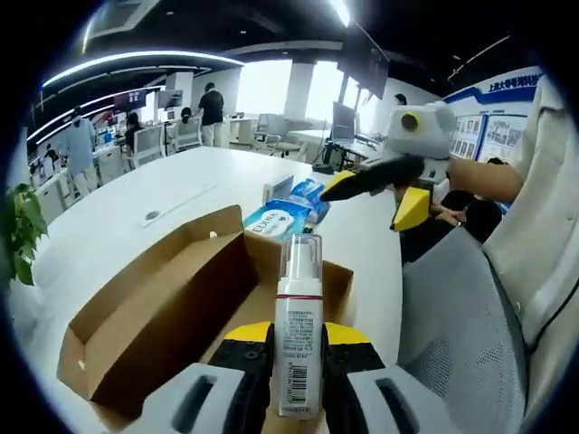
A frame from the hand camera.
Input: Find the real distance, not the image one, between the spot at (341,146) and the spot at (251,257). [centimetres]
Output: 88.4 centimetres
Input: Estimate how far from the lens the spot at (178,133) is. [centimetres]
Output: 225.2 centimetres
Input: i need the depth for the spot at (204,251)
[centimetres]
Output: 23.1 centimetres
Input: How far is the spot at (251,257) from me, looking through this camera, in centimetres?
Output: 26.4 centimetres
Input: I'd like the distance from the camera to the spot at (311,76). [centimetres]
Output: 330.6 centimetres
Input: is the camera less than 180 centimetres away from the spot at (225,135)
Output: no
